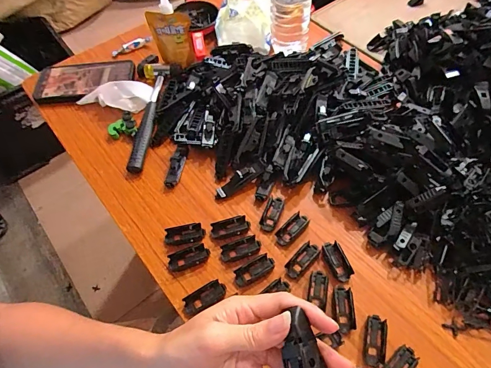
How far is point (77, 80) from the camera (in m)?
0.594
